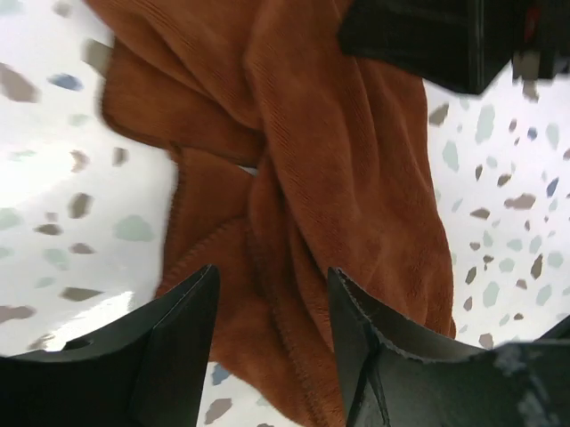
**Question:** Distance of the brown cloth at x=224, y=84 from the gripper fingertips? [centimeters]
**Answer:** 9.4cm

